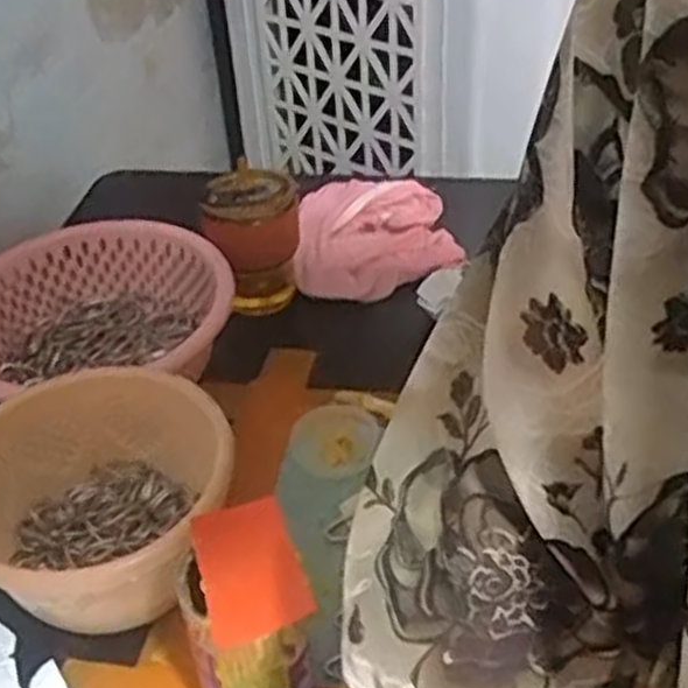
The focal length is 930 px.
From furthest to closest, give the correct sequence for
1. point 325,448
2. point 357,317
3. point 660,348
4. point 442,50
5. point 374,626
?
point 442,50, point 357,317, point 325,448, point 374,626, point 660,348

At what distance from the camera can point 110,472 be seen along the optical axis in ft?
2.149

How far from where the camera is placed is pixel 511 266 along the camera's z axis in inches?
13.34

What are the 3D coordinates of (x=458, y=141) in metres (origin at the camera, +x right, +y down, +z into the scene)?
(0.133, -0.235, 1.079)

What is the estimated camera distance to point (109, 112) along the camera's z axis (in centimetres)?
107.3

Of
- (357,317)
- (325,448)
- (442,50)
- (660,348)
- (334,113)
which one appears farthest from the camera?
(334,113)

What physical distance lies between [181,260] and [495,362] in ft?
1.609

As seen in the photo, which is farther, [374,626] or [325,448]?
[325,448]

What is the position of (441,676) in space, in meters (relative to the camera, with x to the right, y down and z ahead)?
(0.037, 0.127, 0.355)

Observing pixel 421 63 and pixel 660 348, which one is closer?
pixel 660 348

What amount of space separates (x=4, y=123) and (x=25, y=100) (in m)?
0.051

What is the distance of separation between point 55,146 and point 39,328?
26.9cm

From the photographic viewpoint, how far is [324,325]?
31.55 inches

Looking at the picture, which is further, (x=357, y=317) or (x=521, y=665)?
(x=357, y=317)

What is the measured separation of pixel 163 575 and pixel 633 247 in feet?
1.168

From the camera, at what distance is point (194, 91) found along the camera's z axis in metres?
1.295

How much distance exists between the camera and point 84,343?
773mm

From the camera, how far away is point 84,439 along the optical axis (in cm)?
64.1

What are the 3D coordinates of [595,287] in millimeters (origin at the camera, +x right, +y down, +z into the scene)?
(81, -18, 304)

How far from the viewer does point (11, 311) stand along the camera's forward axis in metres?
0.773

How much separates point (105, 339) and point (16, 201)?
0.223 meters

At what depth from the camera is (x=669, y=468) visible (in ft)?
1.112

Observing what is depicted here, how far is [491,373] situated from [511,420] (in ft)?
0.062
